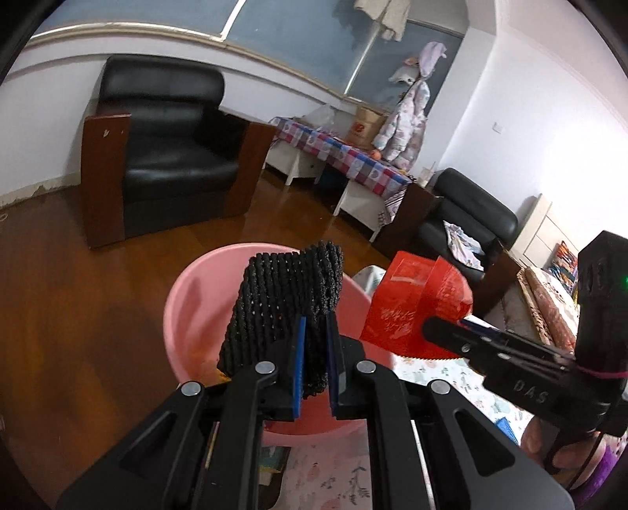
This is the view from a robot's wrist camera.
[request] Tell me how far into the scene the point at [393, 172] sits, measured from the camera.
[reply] 1.47 metres
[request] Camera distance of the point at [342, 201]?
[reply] 1.80 metres
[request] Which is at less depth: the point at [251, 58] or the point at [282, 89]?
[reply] the point at [251, 58]
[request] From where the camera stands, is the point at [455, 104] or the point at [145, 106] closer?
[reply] the point at [145, 106]
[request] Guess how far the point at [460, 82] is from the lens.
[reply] 1.38 metres
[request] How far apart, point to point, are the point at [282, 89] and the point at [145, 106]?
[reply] 1.22 metres
